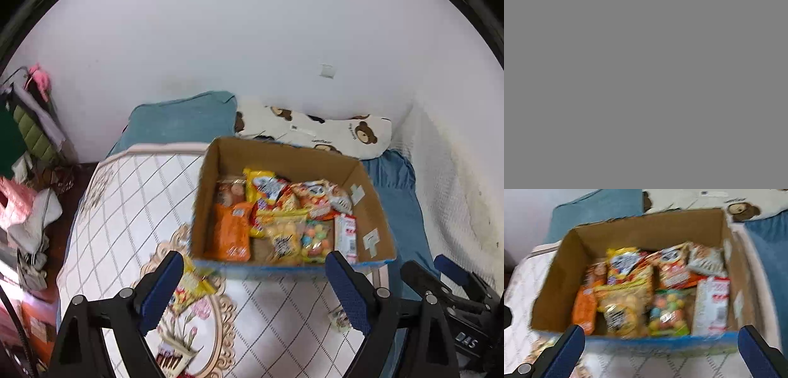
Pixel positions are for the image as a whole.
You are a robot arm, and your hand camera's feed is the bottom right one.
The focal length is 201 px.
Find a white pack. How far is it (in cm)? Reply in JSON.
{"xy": [712, 306], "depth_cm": 34.4}
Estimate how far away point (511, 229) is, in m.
1.466
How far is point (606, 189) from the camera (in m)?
1.158
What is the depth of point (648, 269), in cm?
41.0
